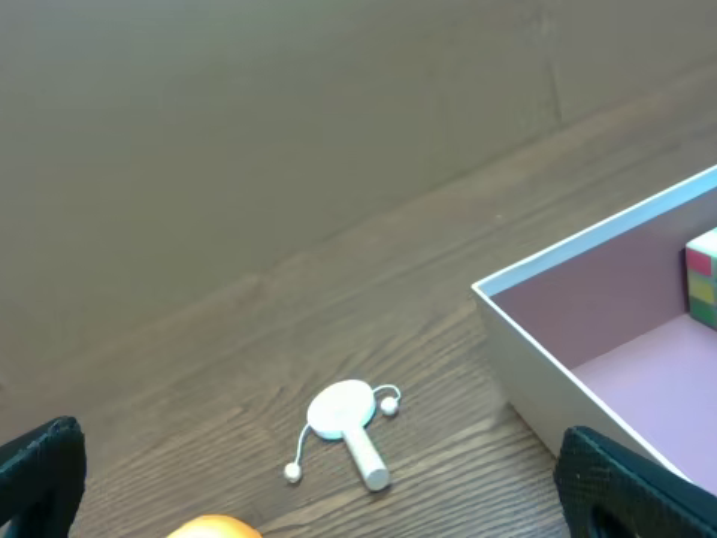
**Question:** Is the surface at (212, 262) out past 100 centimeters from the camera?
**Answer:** No.

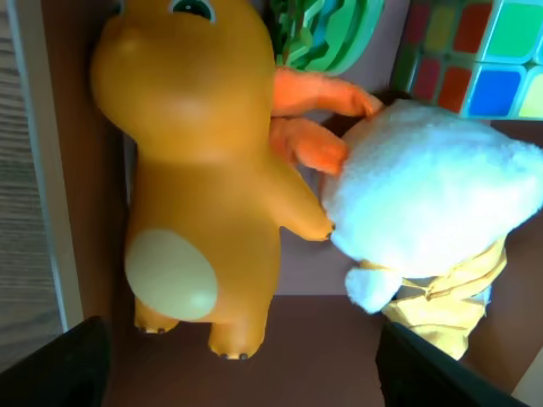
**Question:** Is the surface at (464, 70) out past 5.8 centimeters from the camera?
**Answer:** Yes.

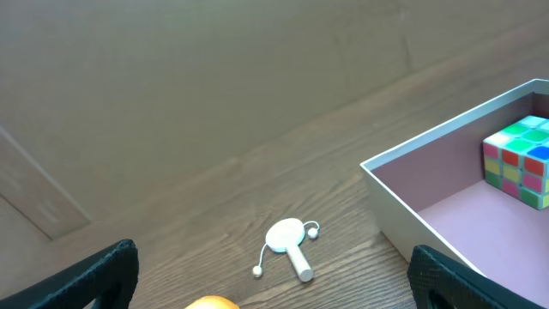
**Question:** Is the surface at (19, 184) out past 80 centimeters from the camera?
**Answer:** No.

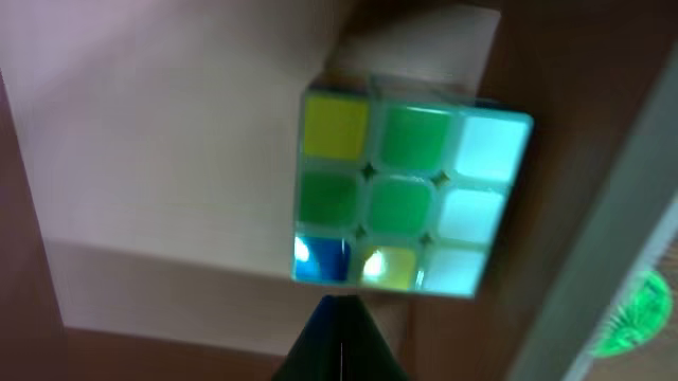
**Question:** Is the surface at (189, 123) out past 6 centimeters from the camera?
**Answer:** Yes.

